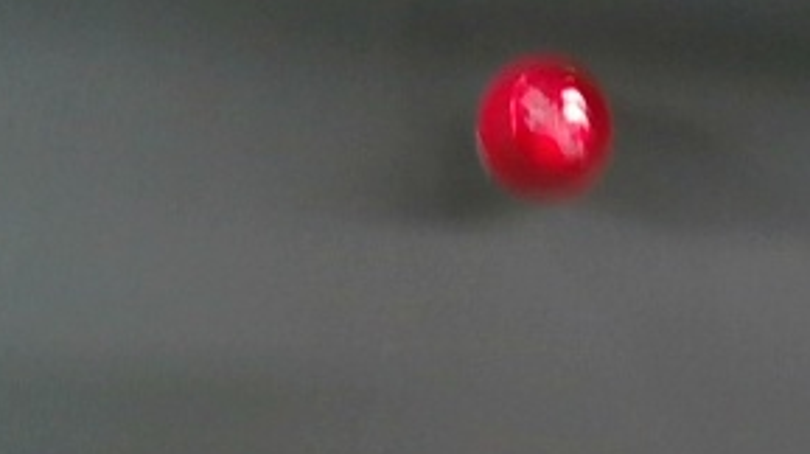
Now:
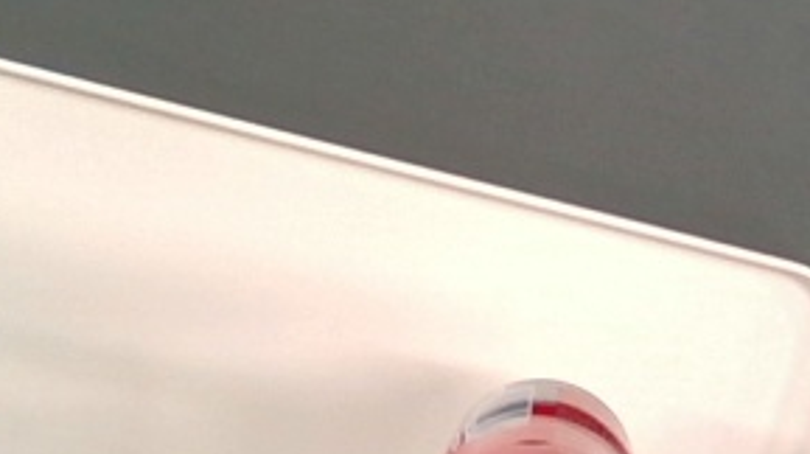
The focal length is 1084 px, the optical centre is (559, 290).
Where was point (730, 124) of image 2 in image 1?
out of view
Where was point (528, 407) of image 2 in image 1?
out of view
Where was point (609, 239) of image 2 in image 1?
out of view
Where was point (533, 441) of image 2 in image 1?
out of view
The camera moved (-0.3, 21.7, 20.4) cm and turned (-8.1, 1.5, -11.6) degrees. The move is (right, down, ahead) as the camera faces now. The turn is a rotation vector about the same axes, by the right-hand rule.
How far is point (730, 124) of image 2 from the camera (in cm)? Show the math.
Same point in image 1: out of view, so can't triangulate
Estimated depth ≈ 35.2 cm
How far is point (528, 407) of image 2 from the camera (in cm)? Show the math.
Same point in image 1: out of view, so can't triangulate
Estimated depth ≈ 23.6 cm
